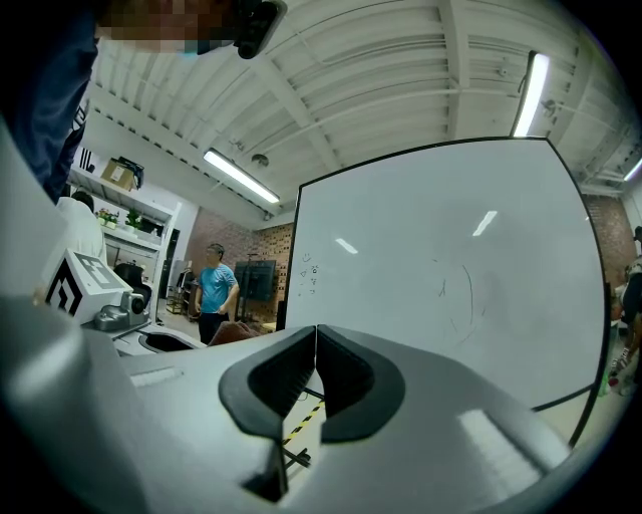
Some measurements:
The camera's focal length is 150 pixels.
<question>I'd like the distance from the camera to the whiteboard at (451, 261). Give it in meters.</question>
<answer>0.347 meters</answer>
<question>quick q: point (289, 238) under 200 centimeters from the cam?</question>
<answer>No</answer>
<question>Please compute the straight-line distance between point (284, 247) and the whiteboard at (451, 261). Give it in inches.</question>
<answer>97.6 inches</answer>
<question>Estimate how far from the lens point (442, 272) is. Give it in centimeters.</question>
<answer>35.4 centimeters</answer>
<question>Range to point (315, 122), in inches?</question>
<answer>48.6 inches</answer>
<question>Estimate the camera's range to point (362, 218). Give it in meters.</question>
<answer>0.531 meters</answer>
